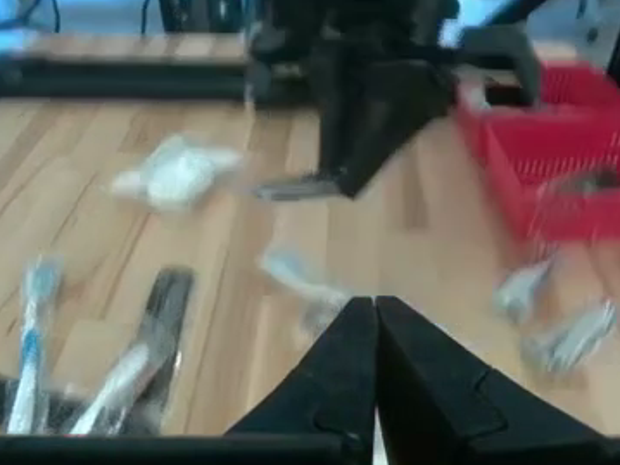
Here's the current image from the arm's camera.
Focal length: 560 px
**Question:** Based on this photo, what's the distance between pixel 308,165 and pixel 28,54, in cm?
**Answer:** 43.6 centimetres

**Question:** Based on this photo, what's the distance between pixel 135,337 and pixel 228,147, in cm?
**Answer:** 24.9 centimetres

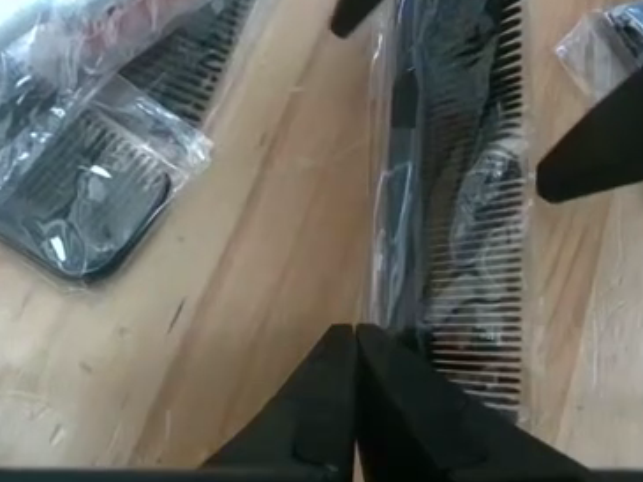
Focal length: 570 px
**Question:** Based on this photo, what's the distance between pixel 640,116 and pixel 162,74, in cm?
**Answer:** 8.8 centimetres

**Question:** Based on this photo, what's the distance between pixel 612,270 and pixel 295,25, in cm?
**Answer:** 9.2 centimetres

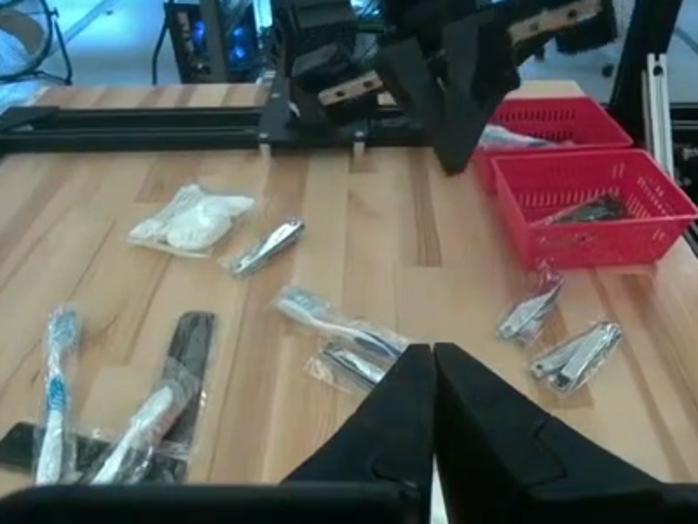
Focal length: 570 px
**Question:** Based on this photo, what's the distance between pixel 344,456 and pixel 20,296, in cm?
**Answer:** 51.6 centimetres

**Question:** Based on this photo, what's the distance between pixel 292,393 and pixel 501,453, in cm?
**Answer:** 35.1 centimetres

